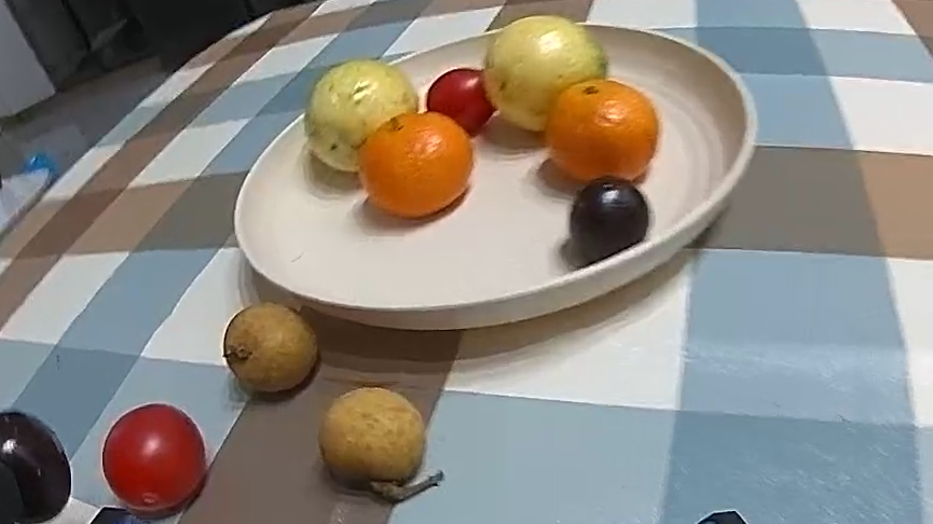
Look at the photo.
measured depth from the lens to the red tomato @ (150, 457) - 17.3 centimeters.
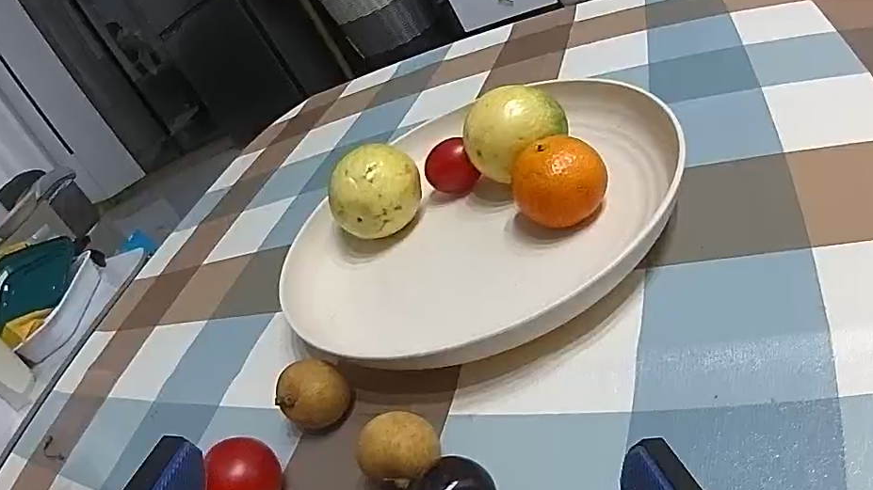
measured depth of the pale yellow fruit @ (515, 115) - 25.1 centimeters.
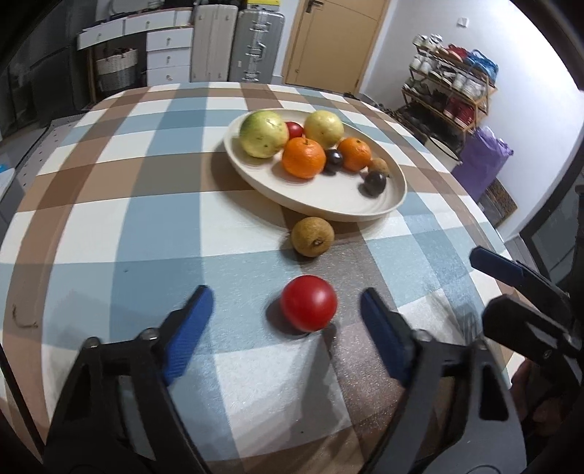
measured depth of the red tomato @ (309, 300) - 11.1 centimeters.
